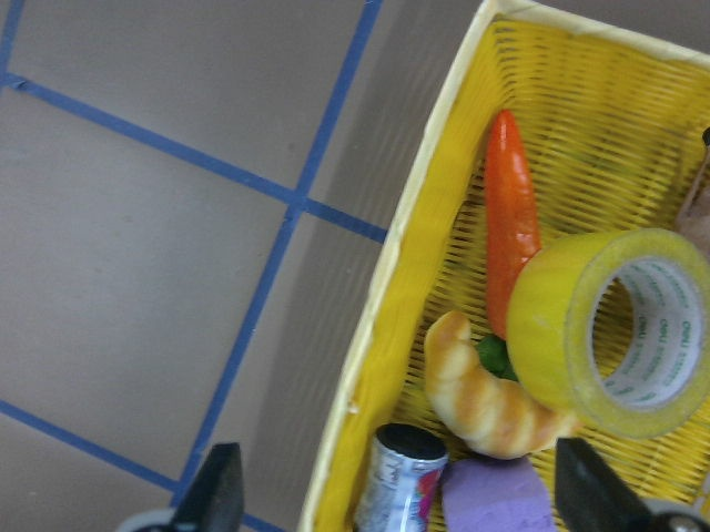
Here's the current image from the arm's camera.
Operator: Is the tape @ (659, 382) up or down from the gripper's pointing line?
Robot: down
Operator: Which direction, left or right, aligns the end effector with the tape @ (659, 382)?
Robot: right
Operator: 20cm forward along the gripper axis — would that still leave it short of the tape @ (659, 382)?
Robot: no
